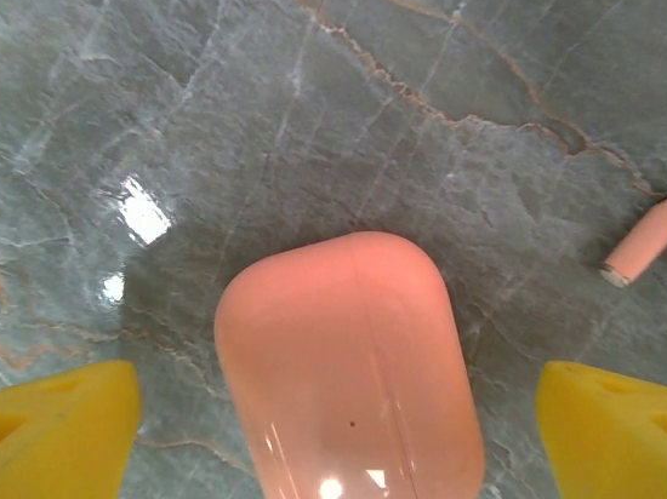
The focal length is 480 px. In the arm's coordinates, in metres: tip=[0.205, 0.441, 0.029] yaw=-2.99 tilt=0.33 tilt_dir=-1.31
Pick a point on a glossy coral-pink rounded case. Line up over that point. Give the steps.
Glossy coral-pink rounded case: pixel (349, 342)
Where the gripper would land: (337, 382)
Gap right in the picture ≈ 0.003 m
Gap up in the picture ≈ 0.012 m
Picture right, in the arm's axes = (cos(yaw), sin(yaw)) = (cos(-2.99), sin(-2.99)) = (-0.989, -0.151)
Picture up, in the arm's axes = (-sin(yaw), cos(yaw)) = (0.151, -0.989)
Move = gap right * picture right + gap up * picture up = 0.003 * (-0.989, -0.151) + 0.012 * (0.151, -0.989) = (-0.001, -0.012) m
Goal = tip + move = (0.205, 0.441) + (-0.001, -0.012) = (0.204, 0.429) m
Length of the move = sqrt((-0.001)^2 + (-0.012)^2) = 0.012 m
Lined up before moving (within 0.02 m)? 0.012 < 0.02, so yes
